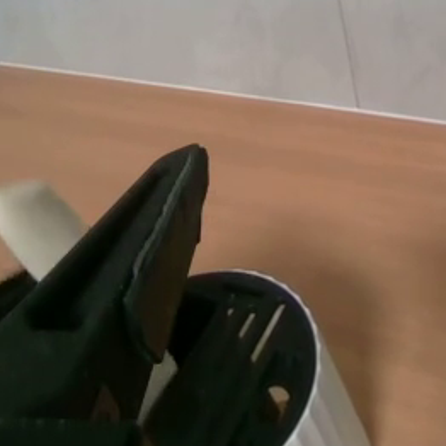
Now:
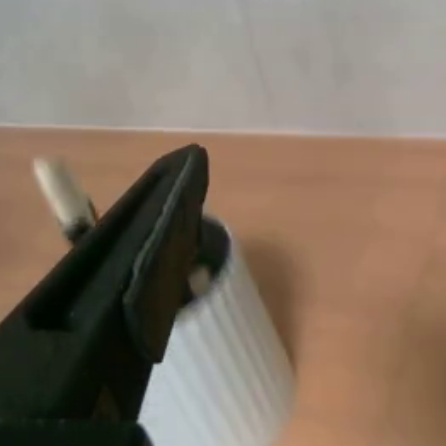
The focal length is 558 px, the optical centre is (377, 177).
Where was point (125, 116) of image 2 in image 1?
[187, 74]
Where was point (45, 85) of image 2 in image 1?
[101, 33]
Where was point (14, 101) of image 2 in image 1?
[69, 46]
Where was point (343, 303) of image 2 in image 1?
[438, 364]
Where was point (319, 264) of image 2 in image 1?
[408, 302]
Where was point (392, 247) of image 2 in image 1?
out of view
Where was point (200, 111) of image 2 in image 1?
[270, 77]
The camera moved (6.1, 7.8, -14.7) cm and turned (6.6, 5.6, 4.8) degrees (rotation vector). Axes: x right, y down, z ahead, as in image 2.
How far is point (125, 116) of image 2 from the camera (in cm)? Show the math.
In image 1: (187, 74)
Lens distortion: small
Without the rotation = (187, 74) rotated by (-6.6, -5.6, -4.8) degrees = (121, 155)
Disparity in y = 155 - 116 = 39 px
Pixels from centre = 155 - 177 = -22 px
Depth = (focal length × move down - pixels from centre × move ahead) / disparity = (558 × 7.8 - (-22) × (-14.7)) / 39 = (4352.4 - 323.4) / 39 = 4029 / 39 = 103.3 cm
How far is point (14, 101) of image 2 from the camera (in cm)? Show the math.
In image 1: (69, 46)
Lens distortion: small
Without the rotation = (69, 46) rotated by (-6.6, -5.6, -4.8) degrees = (-8, 136)
Disparity in y = 136 - 101 = 35 px
Pixels from centre = 136 - 177 = -41 px
Depth = (focal length × move down - pixels from centre × move ahead) / disparity = (558 × 7.8 - (-41) × (-14.7)) / 35 = (4352.4 - 602.7) / 35 = 3749.7 / 35 = 107.1 cm
